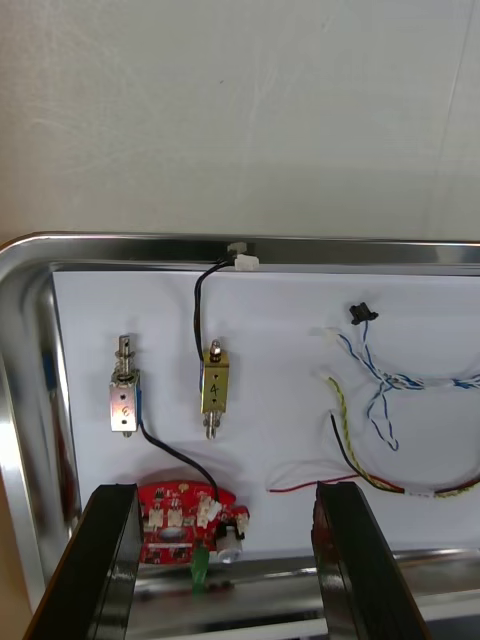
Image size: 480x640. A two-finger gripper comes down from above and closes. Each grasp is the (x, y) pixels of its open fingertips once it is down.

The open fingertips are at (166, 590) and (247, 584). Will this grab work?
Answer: No

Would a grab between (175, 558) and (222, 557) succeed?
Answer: Yes

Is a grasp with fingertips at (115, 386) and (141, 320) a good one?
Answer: No

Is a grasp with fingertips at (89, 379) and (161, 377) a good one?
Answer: Yes

